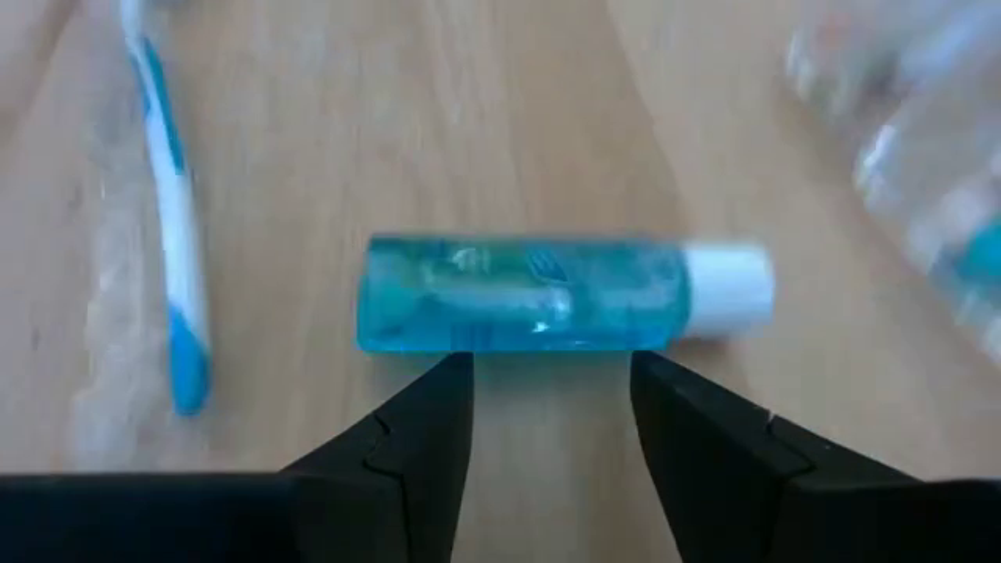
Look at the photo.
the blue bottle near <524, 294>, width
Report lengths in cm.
2.6 cm.
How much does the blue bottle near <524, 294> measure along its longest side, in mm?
94 mm.
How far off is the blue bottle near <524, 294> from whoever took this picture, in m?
0.104 m.
